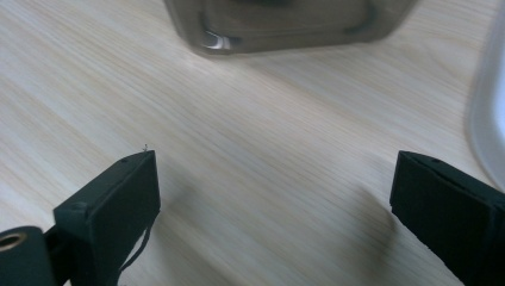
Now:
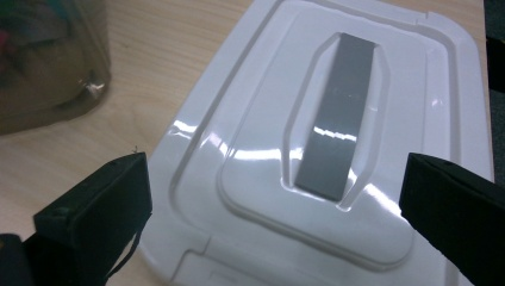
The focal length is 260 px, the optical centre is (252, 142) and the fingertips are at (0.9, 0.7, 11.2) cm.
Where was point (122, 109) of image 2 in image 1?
[411, 41]
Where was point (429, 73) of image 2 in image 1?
out of view
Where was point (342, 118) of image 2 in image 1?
out of view
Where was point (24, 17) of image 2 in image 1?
out of view
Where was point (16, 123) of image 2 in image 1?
[310, 39]
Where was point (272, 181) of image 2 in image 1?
out of view
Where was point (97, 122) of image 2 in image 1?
[389, 50]
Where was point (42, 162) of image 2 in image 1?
[348, 80]
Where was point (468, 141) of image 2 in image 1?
out of view
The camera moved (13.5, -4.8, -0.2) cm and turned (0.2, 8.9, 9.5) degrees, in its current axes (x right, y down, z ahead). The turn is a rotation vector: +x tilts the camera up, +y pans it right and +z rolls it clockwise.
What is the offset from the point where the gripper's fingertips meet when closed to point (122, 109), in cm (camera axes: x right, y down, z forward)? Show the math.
Match in image 1: (411, 41)
Lens distortion: small
Without the rotation = (411, 41) rotated by (-0.2, -8.9, -9.5) degrees = (343, 29)
Parallax in x = 343 - 122 = 221 px
Pixels from centre = 343 - 252 = 91 px
Depth = (focal length * move right - pixels from centre * move ahead) / parallax = (260 * 13.5 - 91 * (-0.2)) / 221 = (3510 - (-18.2)) / 221 = 3528.2 / 221 = 16.0 cm
Right of the camera = (x - centre x) * depth / focal length = (122 - 252) * 16.0 / 260 = -8.0 cm
Down from the camera = (y - centre y) * depth / focal length = (109 - 142) * 16.0 / 260 = -2.0 cm
Offset = (right, down, depth) - fingertips = (-8.0, -2.0, 16.0) - (0.9, 0.7, 11.2) = (-8.9, -2.7, 4.8) cm
Between the fingers? no
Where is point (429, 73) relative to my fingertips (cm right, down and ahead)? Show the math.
Match in image 1: out of view, so can't triangulate
Depth ~ 18.0 cm
Right of the camera ~ 12.4 cm
Down from the camera ~ -4.9 cm
Offset = (right, down, depth) - fingertips = (12.4, -4.9, 18.0) - (0.9, 0.7, 11.2) = (11.5, -5.6, 6.8) cm
Between the fingers? no
